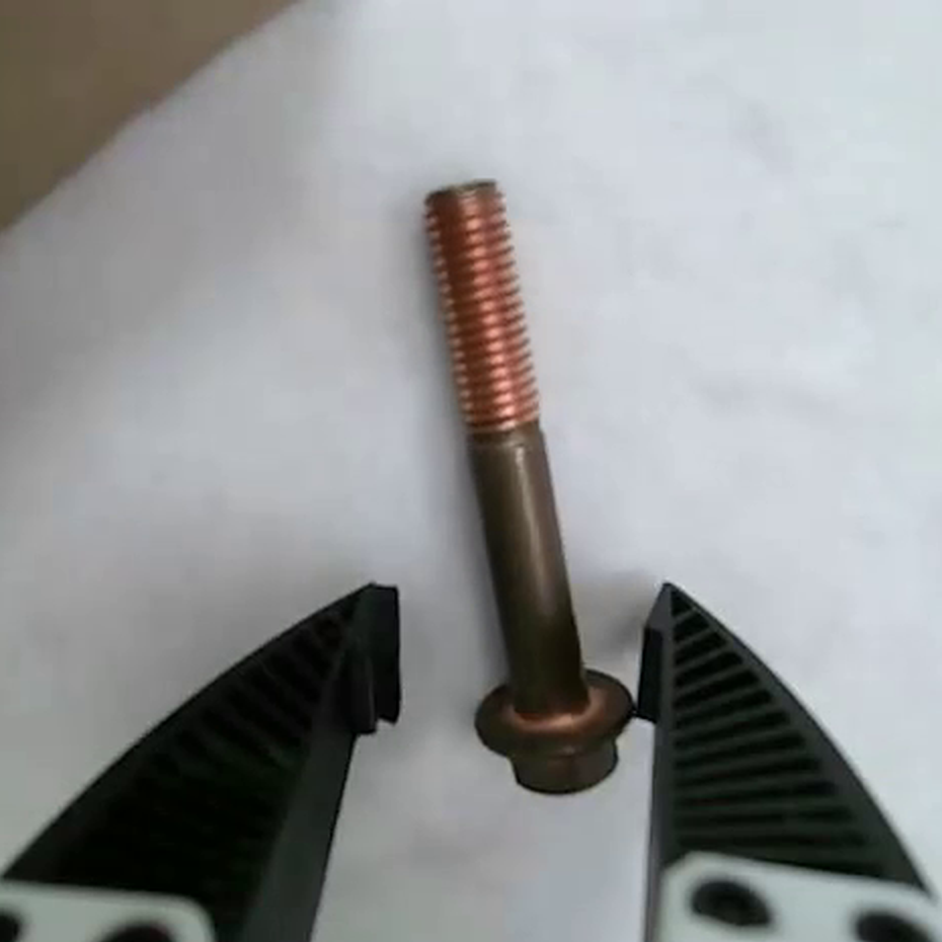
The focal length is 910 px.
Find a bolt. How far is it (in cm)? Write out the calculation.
Pixel: (507, 466)
Opposite edges: (500, 191), (562, 793)
Size in the image = √((562 − 500)² + (793 − 191)²) = 605 px
True size ≈ 7.9 cm
Distance = focal length × true size / size in the image = 910 × 7.9 / 605 = 11.9 cm
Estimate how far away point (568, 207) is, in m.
0.113
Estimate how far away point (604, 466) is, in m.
0.123
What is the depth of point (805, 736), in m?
0.097
